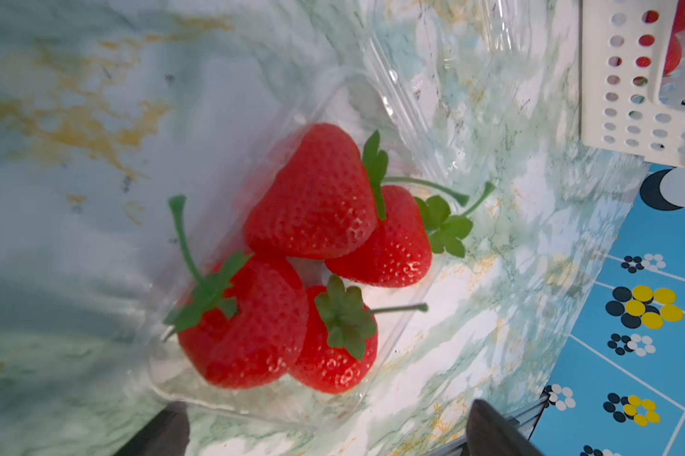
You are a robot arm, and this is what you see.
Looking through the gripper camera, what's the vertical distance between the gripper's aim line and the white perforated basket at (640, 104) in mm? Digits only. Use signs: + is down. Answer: -66
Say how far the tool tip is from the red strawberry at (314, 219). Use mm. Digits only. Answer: 56
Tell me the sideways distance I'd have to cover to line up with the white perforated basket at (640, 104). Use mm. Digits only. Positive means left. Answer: -235
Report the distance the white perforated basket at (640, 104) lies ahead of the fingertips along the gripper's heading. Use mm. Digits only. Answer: 186
